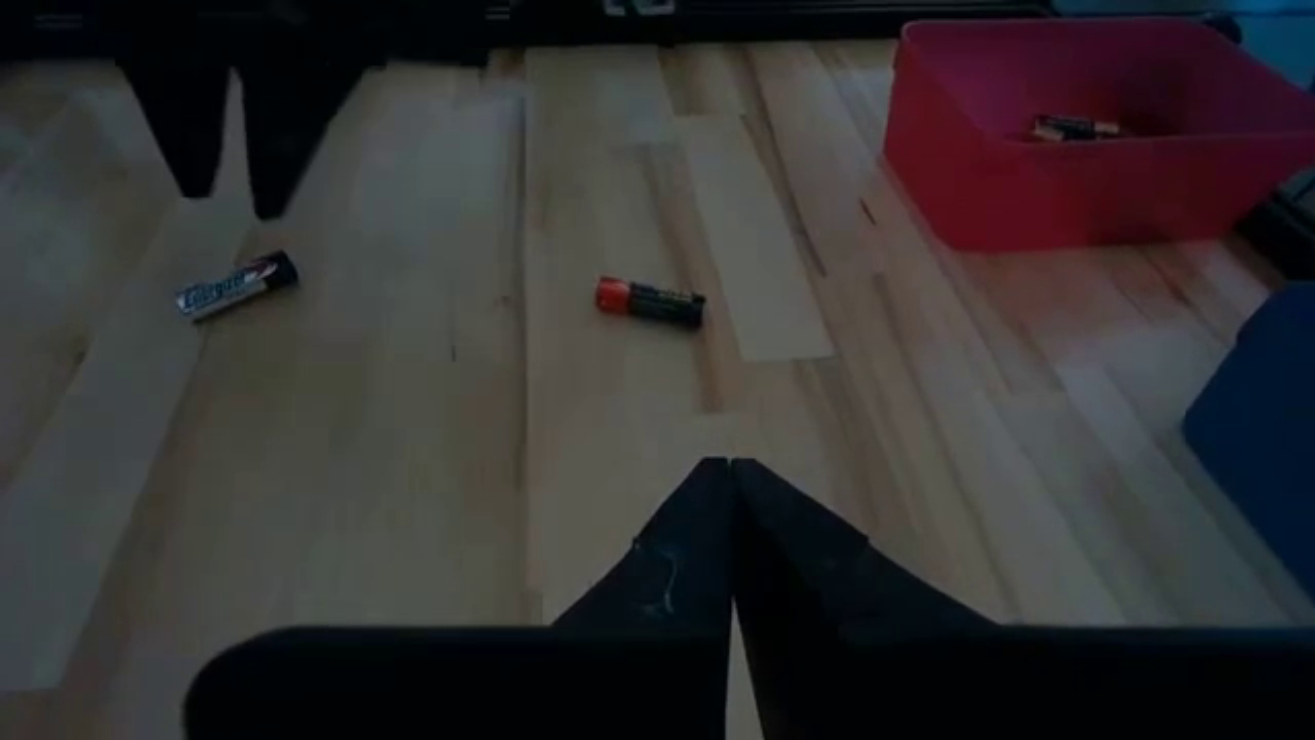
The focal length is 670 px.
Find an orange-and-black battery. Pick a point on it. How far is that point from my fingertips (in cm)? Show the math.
Where the fingertips would meet: pixel (728, 486), depth ≈ 10.9 cm
Orange-and-black battery: pixel (652, 301), depth ≈ 29.6 cm
Ahead = object depth − fingertip depth = 29.6 − 10.9 = 18.7 cm
Right of the fingertips ≈ -1.6 cm
Down from the fingertips ≈ -5.0 cm
Distance = √(ahead² + right² + down²) = √(18.7² + (-1.6)² + (-5.0)²) = 19.4 cm
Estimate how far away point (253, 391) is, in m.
0.27
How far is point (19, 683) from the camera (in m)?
0.20
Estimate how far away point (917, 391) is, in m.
0.28
